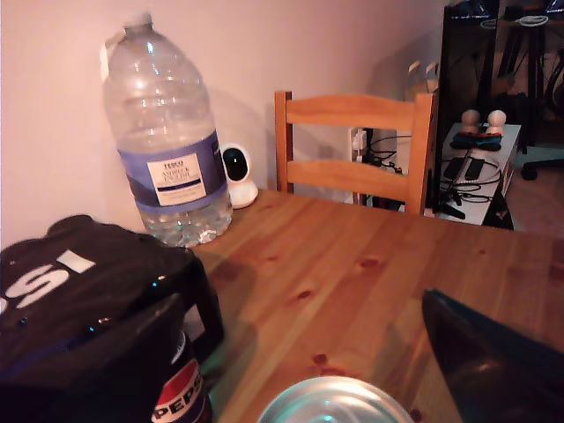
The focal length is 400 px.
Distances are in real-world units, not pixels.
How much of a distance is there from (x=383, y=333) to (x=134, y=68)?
1.537 ft

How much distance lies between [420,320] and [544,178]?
214.4cm

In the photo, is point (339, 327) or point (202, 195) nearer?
point (339, 327)

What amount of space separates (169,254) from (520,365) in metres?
0.400

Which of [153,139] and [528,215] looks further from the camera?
[528,215]

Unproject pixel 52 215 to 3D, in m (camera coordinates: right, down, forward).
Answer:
(-0.332, -0.001, 0.566)

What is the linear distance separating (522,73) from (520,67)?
0.137ft

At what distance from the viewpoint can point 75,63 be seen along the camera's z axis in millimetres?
552

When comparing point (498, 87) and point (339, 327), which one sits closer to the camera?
point (339, 327)

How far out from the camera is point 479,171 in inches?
59.53

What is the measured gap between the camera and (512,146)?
1.690 metres

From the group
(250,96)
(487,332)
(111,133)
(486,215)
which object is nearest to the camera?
(487,332)

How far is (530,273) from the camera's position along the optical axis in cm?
50.8

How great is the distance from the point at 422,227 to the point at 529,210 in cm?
162.0

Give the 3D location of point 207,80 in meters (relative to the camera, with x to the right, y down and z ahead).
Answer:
(-0.153, -0.259, 0.762)

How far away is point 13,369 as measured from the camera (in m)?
0.313

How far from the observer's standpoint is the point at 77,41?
54.9 centimetres

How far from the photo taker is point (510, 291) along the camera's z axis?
1.594 feet

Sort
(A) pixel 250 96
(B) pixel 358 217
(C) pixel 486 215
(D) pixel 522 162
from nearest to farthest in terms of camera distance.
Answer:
(B) pixel 358 217
(A) pixel 250 96
(C) pixel 486 215
(D) pixel 522 162

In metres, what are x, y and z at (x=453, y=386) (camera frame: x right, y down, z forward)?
(0.041, 0.042, 0.100)

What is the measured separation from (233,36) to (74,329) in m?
0.650

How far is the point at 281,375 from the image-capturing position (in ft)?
1.378

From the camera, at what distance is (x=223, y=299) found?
540mm
